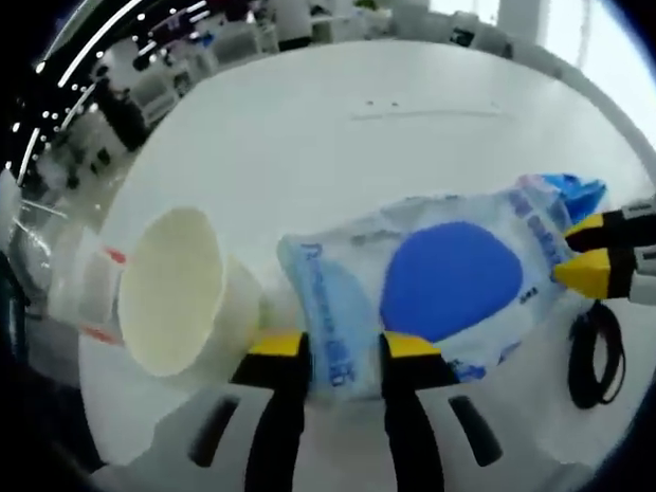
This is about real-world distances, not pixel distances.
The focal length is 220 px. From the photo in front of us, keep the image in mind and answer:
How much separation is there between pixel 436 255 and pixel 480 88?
43.0 cm

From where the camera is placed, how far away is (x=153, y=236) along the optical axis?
0.291ft

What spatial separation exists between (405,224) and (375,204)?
0.121 ft

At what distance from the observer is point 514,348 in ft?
0.337

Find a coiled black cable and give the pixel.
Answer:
[594,352]

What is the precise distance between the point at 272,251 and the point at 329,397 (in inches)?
4.36

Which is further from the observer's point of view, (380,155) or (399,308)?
(380,155)

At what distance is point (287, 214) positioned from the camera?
0.183 m

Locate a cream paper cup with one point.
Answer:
(178, 294)

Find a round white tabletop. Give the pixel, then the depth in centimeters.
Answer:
(342,151), 21.4 centimeters

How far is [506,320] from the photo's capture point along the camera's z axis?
0.369 ft

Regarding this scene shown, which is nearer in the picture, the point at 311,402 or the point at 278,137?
the point at 311,402

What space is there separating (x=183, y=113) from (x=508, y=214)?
64.3 cm

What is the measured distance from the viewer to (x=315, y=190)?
0.628 ft

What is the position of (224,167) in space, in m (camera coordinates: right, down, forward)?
(-0.122, -0.091, 0.233)

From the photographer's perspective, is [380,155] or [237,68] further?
[237,68]

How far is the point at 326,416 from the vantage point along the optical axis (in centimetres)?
10.7

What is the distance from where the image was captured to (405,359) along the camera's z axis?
0.077m

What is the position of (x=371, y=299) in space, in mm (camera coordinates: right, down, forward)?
(26, 32, 130)

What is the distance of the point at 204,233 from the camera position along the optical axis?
0.089 metres
